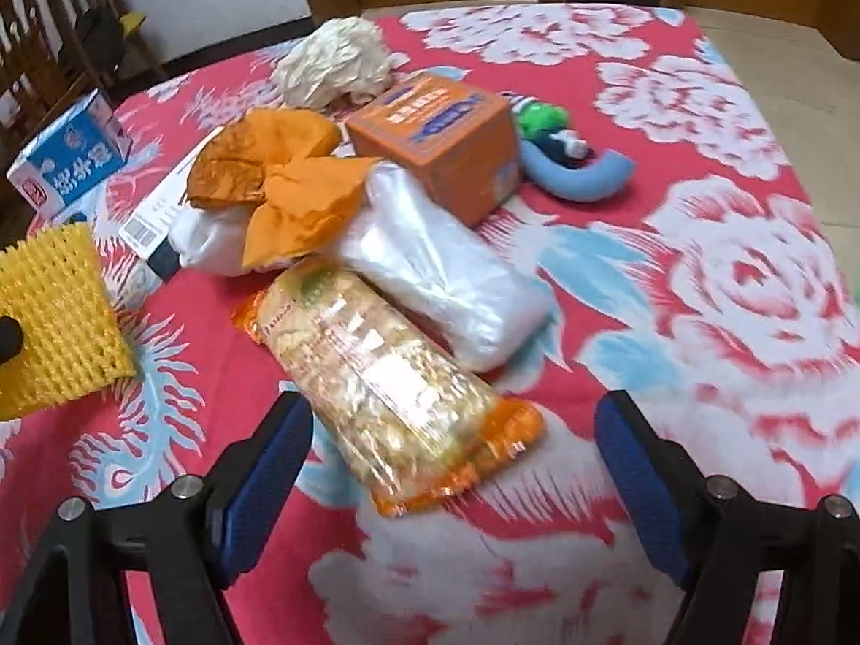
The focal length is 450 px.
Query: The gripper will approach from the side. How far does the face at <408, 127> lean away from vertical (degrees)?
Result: 87
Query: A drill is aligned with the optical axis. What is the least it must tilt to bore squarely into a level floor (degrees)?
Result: 32
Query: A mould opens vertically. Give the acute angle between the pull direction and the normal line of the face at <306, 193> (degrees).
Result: 11
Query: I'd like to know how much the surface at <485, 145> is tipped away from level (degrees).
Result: 85
